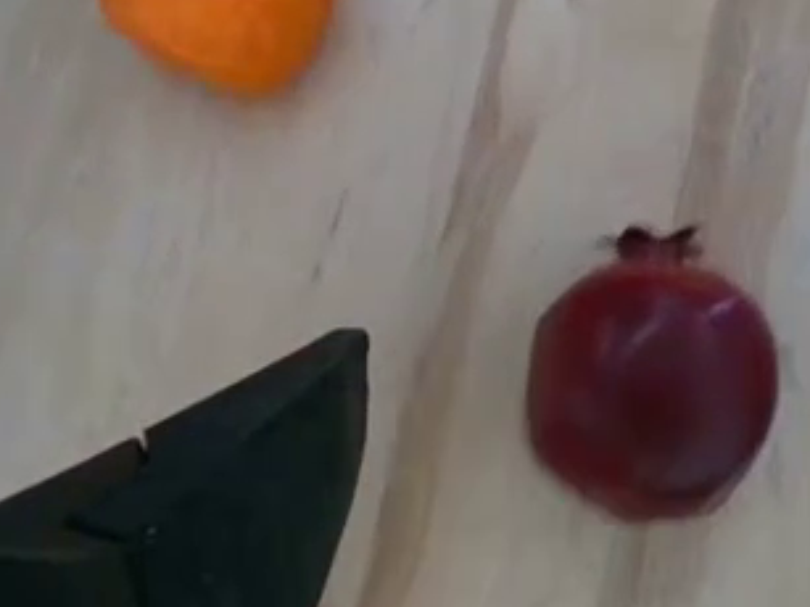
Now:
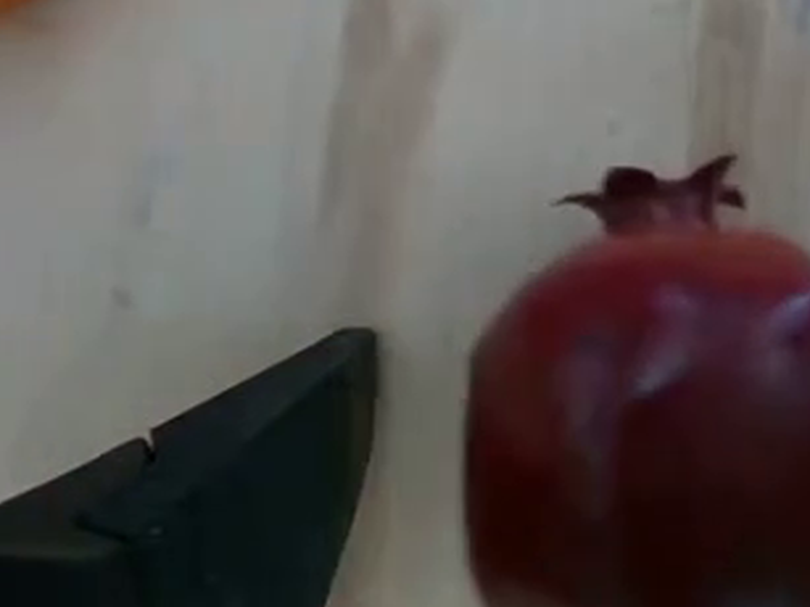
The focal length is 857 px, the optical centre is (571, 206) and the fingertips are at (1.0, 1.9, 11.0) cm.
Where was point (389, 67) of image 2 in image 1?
[495, 150]
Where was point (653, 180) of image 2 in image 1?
[649, 237]
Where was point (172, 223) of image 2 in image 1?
[353, 228]
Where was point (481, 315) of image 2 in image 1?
[545, 301]
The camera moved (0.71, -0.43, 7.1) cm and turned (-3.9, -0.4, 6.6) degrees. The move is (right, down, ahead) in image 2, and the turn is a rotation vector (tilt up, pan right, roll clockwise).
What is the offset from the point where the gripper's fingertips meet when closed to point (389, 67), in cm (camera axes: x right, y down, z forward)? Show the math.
In image 1: (495, 150)
Lens distortion: small
Corrected for the turn = (495, 150) rotated by (3.9, 0.4, -6.6) degrees = (491, 100)
Disparity in x = 491 - 389 = 102 px
Pixels from centre = 491 - 571 = -80 px
Depth = (focal length * move right - pixels from centre * move ahead) / disparity = (857 * 0.71 - (-80) * 7.1) / 102 = (608.47 - (-568)) / 102 = 1176.47 / 102 = 11.5 cm
Right of the camera = (x - centre x) * depth / focal length = (389 - 571) * 11.5 / 857 = -2.4 cm
Down from the camera = (y - centre y) * depth / focal length = (67 - 206) * 11.5 / 857 = -1.9 cm
Offset = (right, down, depth) - fingertips = (-2.4, -1.9, 11.5) - (1.0, 1.9, 11.0) = (-3.4, -3.8, 0.5) cm
Would the fingertips close on that exact spot? no
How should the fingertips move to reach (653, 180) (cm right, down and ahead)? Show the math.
In image 1: (649, 237)
Lens distortion: small, but there's too little parallax to triangulate reliably
Estimated depth: about 11.3 cm
Right of the camera = (x - centre x) * depth / focal length = (653 - 571) * 11.3 / 857 = 1.1 cm
Down from the camera = (y - centre y) * depth / focal length = (180 - 206) * 11.3 / 857 = -0.3 cm
Offset = (right, down, depth) - fingertips = (1.1, -0.3, 11.3) - (1.0, 1.9, 11.0) = (0.1, -2.2, 0.3) cm
Would the fingertips close on that exact spot? no
